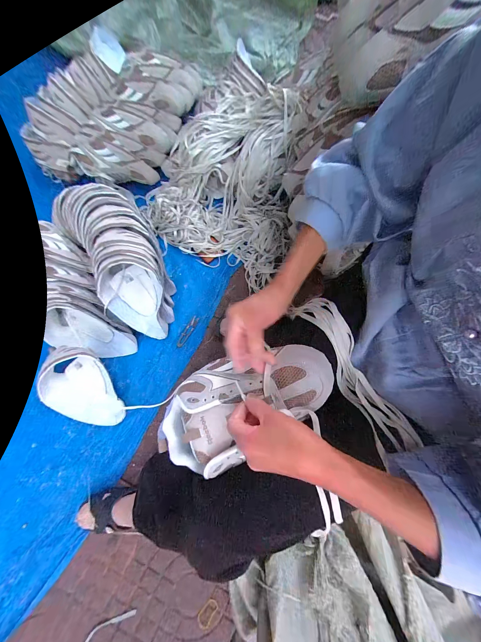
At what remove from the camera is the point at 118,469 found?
23.49 inches

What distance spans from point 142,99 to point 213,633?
134.9 cm

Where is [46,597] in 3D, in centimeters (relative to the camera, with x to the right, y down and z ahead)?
(-45.2, 64.4, 52.5)

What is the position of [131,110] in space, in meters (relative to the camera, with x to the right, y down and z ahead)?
(-0.300, -0.581, 0.621)

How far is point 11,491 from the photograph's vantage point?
1.909ft

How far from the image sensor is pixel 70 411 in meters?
0.584

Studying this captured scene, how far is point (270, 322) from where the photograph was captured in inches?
11.10

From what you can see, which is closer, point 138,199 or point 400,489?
point 400,489

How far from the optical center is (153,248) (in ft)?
1.866

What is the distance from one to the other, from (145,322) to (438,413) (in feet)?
2.093

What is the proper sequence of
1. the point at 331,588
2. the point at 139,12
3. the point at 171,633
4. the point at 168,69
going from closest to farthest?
the point at 331,588 → the point at 171,633 → the point at 168,69 → the point at 139,12

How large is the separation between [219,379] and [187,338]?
14.78 inches

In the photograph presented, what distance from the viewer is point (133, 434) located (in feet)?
2.027

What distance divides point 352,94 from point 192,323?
0.584 meters

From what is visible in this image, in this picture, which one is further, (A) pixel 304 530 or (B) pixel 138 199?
(B) pixel 138 199

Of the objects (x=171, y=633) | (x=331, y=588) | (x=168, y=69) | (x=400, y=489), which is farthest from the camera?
(x=168, y=69)

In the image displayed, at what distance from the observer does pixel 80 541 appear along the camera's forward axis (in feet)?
1.789

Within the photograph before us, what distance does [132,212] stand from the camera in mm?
571

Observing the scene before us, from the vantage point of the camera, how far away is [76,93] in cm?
64.8

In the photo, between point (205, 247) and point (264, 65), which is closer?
point (205, 247)

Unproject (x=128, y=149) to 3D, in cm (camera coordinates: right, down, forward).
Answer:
(-32.2, -49.2, 64.7)

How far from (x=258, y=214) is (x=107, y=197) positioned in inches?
16.25
